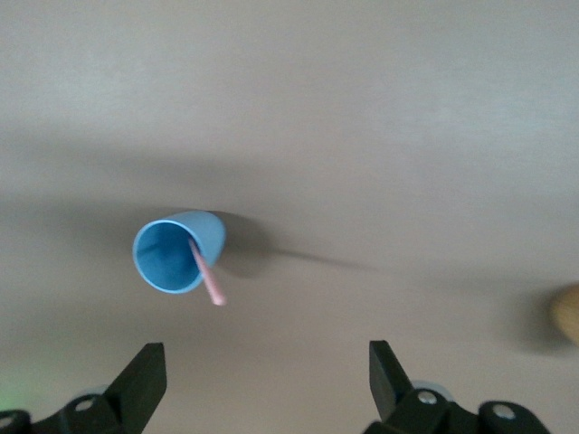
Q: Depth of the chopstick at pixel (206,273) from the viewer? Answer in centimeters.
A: ~34.0 centimeters
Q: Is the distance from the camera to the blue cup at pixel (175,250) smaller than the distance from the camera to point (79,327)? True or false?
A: True
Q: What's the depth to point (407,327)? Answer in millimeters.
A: ~451 millimeters
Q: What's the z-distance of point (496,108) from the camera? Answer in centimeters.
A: ~37.8 centimeters
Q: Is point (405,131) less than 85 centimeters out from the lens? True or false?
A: True
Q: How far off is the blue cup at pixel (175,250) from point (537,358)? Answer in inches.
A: ~18.7 inches
